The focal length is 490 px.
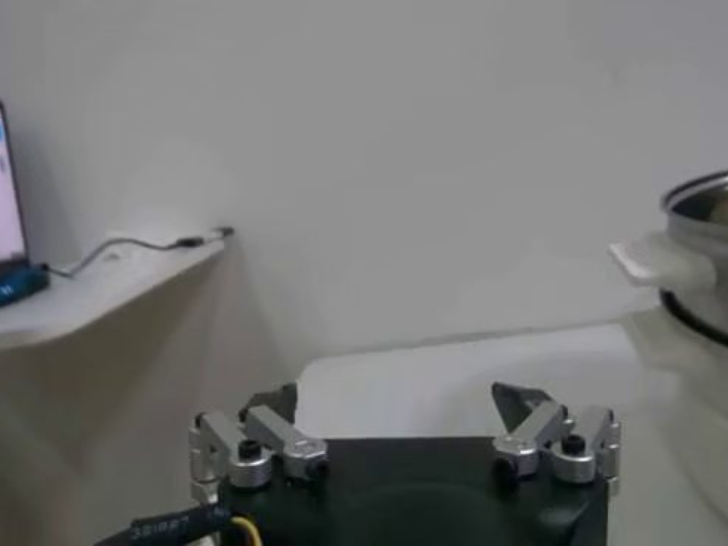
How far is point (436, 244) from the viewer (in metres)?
0.699

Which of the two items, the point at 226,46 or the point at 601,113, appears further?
the point at 226,46

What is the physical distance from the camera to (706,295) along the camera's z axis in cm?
30.4

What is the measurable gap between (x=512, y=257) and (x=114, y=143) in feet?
2.023

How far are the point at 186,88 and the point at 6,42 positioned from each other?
11.59 inches

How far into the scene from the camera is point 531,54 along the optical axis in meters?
0.607

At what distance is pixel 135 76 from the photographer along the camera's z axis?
0.713 m

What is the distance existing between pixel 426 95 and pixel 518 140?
0.134 metres

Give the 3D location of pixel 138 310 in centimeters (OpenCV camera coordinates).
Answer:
(-37.6, 6.3, 81.4)

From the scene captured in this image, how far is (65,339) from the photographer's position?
0.854 metres

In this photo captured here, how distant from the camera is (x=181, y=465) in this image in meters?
0.885

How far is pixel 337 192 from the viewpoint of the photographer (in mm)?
705

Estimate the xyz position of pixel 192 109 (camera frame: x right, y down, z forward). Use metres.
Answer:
(-0.248, -0.236, 0.710)

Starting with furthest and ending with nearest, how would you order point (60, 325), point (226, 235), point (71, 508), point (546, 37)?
1. point (71, 508)
2. point (226, 235)
3. point (546, 37)
4. point (60, 325)

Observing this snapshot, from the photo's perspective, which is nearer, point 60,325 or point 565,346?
point 60,325

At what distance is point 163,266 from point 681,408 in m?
0.559

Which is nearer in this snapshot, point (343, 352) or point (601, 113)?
point (601, 113)

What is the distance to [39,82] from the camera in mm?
744

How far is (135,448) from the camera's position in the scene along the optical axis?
894 mm

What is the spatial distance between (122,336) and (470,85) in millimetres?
682

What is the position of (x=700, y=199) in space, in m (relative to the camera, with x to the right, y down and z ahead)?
(0.275, -0.060, 0.395)

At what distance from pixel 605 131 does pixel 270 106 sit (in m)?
0.446

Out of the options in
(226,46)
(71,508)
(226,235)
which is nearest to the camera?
(226,46)
